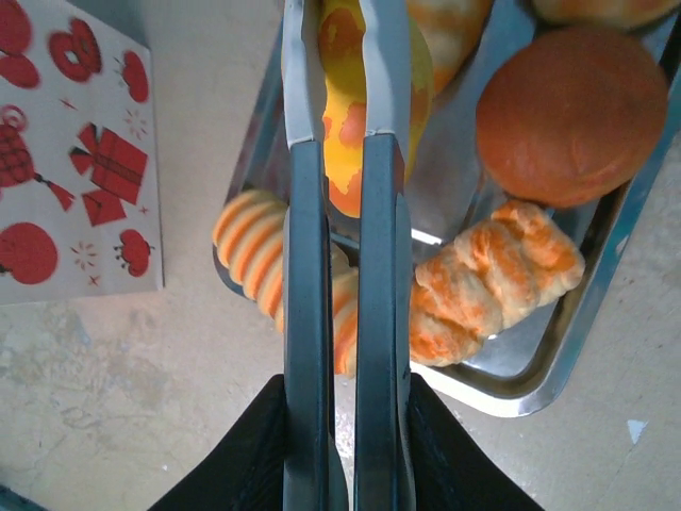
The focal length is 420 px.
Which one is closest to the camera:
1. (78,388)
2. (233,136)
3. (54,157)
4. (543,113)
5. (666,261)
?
(543,113)

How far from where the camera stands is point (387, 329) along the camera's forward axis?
77 mm

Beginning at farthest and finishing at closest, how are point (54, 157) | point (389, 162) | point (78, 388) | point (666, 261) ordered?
point (78, 388) → point (54, 157) → point (666, 261) → point (389, 162)

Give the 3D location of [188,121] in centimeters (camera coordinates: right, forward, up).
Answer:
(-12.7, 34.6, 10.9)

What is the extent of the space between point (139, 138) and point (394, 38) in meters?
0.306

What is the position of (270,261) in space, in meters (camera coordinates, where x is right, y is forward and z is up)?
(-0.043, 0.258, -0.005)

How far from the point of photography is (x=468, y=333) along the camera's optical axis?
23.3 cm

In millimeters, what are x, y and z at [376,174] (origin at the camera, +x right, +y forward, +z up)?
(7, 87, 16)

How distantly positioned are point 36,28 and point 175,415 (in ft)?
0.989

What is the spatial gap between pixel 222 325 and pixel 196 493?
29.5 centimetres

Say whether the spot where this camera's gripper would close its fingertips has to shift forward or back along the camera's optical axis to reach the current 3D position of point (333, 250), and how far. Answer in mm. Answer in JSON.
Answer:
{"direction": "forward", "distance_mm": 170}

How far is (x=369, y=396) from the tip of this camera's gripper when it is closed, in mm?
21

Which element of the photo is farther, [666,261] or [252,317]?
[252,317]

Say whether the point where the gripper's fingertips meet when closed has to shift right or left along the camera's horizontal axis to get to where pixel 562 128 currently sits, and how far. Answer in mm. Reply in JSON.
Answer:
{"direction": "right", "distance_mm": 109}

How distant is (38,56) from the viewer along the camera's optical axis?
26.8cm

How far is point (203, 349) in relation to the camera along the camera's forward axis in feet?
1.120

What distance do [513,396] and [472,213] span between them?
11.6 cm

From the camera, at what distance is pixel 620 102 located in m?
0.198

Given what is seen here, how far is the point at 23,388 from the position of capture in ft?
1.368

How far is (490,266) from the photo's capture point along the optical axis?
0.225 metres

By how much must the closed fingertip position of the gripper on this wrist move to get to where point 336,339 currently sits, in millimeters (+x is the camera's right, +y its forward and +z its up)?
(-4, 145, -17)

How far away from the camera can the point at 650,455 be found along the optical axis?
236 mm

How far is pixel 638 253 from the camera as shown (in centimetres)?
23.8

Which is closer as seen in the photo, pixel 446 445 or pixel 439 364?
pixel 446 445

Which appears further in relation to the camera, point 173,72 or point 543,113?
point 173,72

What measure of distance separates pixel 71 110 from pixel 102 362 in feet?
0.732

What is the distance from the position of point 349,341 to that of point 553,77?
6.85 inches
